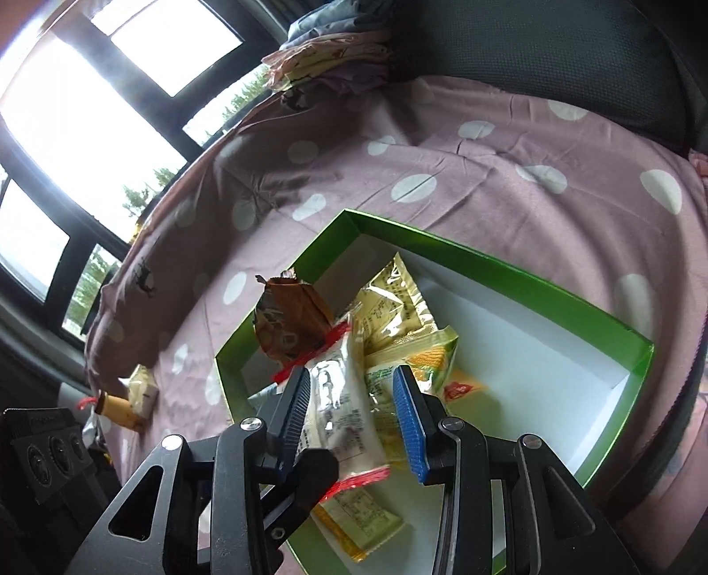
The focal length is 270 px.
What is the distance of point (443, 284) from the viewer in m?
0.226

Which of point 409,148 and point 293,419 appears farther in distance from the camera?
point 409,148

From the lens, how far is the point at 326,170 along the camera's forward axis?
0.494 meters

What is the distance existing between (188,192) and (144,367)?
0.449 m

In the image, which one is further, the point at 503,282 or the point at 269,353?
the point at 269,353

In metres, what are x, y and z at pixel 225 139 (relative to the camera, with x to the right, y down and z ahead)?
(-0.308, -0.399, 0.528)

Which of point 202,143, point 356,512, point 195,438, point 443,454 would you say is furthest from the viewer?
point 202,143

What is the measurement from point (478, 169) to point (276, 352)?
320 millimetres

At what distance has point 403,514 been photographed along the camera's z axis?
146mm

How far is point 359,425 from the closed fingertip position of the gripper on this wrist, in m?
0.024

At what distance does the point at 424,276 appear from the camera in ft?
0.807

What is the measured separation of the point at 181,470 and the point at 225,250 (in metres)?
0.585

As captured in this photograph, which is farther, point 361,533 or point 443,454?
point 361,533

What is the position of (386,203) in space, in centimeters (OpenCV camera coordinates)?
(4.7, -13.6, 35.6)

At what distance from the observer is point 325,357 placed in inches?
6.25

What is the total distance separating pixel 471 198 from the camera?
28.0 centimetres

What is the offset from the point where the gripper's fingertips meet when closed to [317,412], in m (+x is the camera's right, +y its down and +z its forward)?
(-0.019, 0.020, 0.003)

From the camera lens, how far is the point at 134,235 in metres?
1.011

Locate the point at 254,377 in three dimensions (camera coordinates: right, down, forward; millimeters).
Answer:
(-105, 80, 274)

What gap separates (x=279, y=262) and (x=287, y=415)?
1.157ft

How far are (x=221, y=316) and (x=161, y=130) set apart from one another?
1.055 meters

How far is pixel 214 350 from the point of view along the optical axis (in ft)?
1.316

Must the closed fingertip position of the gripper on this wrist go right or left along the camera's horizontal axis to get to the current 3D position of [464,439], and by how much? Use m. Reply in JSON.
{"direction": "right", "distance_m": 0.032}

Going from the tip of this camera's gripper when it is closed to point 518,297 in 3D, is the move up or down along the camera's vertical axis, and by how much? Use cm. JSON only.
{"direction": "up", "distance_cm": 3.9}

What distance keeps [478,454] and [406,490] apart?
13.0 cm

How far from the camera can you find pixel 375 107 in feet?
1.586

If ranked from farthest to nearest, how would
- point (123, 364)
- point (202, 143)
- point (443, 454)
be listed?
point (202, 143) → point (123, 364) → point (443, 454)
